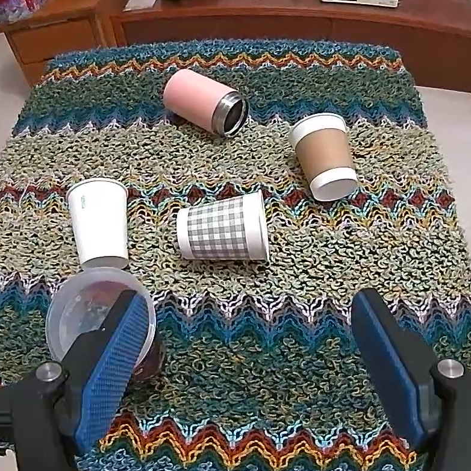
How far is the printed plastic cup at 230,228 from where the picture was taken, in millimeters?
That's 346mm.
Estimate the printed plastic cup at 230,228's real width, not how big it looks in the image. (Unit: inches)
Around 2.2in, I'd say.
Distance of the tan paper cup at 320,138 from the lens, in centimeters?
40.4cm or so.
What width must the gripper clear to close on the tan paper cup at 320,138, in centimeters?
Maybe 5.7cm.
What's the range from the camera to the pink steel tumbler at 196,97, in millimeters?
About 459mm.
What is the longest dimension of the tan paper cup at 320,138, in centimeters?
9.9cm, roughly.
